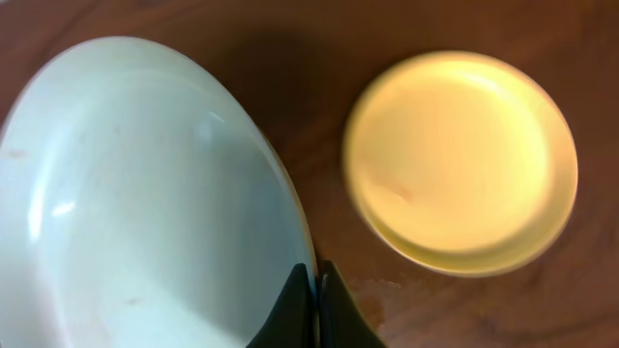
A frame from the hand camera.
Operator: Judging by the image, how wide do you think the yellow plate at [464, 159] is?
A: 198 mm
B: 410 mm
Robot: A
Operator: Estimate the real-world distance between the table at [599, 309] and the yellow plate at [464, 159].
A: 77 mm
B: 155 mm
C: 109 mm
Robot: B
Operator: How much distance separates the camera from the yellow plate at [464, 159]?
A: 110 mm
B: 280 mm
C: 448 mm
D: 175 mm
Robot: B
